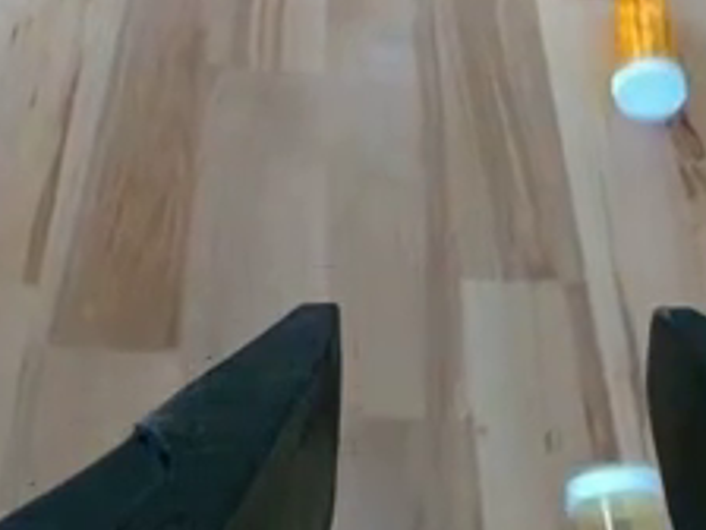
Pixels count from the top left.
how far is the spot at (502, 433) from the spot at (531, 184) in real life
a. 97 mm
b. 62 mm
a.
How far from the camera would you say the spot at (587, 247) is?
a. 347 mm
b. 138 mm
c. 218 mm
a.
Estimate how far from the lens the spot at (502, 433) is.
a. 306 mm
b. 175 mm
a.
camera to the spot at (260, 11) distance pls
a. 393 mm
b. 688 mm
a.
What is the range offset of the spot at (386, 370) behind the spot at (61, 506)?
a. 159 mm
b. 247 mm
b.
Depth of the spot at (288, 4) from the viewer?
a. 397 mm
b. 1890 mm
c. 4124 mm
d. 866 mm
a.
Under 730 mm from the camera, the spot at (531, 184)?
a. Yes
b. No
a.
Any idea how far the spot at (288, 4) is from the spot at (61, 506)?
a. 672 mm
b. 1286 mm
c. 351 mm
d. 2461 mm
c.
